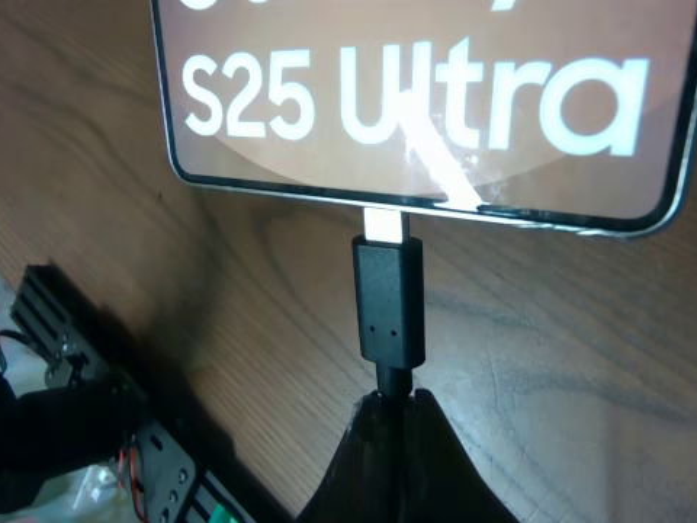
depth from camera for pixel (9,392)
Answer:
approximately 32.3 cm
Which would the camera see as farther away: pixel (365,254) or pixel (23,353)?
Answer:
pixel (23,353)
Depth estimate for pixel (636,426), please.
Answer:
approximately 21.9 cm
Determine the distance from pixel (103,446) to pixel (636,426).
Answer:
approximately 36.0 cm
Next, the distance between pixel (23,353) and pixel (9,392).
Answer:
approximately 16.1 cm
